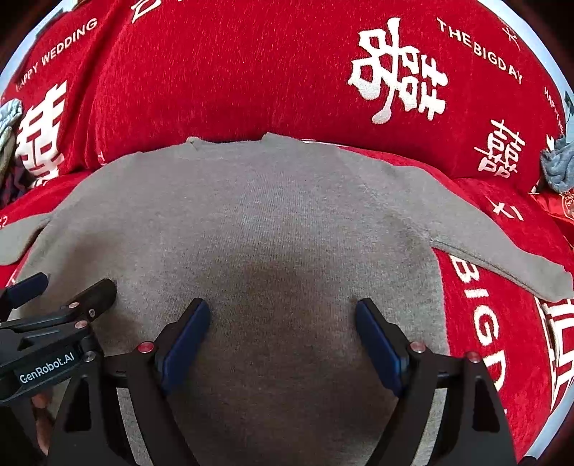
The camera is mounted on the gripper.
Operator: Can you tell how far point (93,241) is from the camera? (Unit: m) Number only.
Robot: 0.151
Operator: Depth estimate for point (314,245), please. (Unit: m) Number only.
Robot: 0.147
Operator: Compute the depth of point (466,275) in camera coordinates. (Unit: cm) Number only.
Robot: 13.5
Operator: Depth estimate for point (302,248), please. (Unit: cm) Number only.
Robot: 14.5
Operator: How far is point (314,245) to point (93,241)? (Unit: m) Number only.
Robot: 0.198
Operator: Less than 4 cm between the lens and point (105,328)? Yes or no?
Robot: No.
